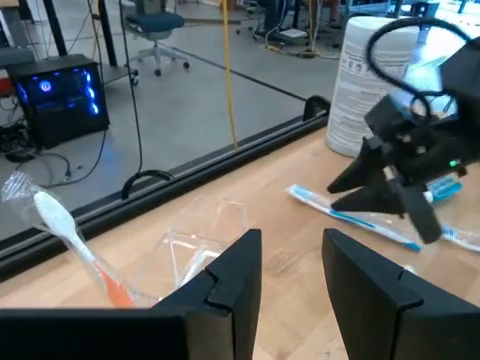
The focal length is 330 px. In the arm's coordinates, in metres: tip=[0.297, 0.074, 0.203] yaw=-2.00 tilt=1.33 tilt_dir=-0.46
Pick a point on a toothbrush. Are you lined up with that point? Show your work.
Toothbrush: at (54, 214)
Where the gripper would land, going straight down: below the image
Offset right in the image: about -0.131 m
Offset up in the image: about 0.072 m
Image right, in the arm's axes = (cos(yaw), sin(yaw)) = (cos(-2.00), sin(-2.00)) = (-0.416, -0.909)
Image up, in the arm's axes = (-sin(yaw), cos(yaw)) = (0.909, -0.416)
Move = offset right * image right + offset up * image up = -0.131 * (-0.416, -0.909) + 0.072 * (0.909, -0.416) = (0.120, 0.089) m
Goal = tip + move = (0.297, 0.074) + (0.120, 0.089) = (0.417, 0.163) m
Length of the move = sqrt(0.120^2 + 0.089^2) = 0.149 m
Lined up (within 0.02 m)? 0.149 >= 0.02, so no
